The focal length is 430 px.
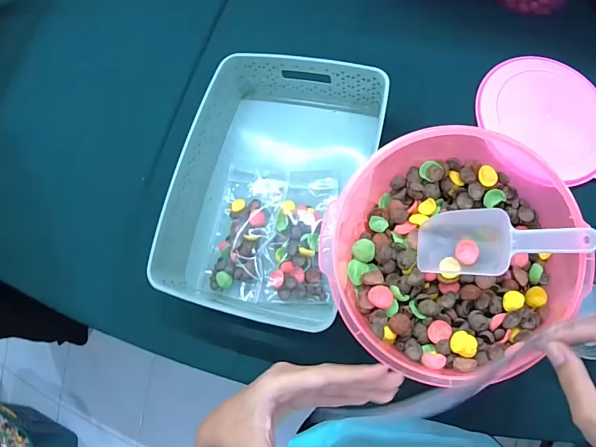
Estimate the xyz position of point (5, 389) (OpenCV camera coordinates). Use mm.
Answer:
(-1327, 727, 1451)

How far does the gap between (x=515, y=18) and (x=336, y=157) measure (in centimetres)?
36.6

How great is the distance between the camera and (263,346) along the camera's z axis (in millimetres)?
503

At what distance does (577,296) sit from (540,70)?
37.3cm

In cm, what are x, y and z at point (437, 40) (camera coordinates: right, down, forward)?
(19.9, -26.9, 55.5)

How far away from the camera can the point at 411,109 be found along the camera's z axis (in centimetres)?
53.2

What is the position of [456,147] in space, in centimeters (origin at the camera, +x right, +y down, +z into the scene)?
(15.2, -7.4, 38.6)

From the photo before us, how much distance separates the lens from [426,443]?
0.321 meters

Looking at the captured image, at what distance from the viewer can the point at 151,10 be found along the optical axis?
722 millimetres

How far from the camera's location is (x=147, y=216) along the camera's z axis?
58.1cm

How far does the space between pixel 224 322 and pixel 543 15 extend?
66.2 centimetres

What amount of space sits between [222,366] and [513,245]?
375 millimetres

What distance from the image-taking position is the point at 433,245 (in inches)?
13.82

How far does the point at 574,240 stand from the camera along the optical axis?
0.276 meters

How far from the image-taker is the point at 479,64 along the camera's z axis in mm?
523

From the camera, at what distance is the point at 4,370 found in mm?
1455
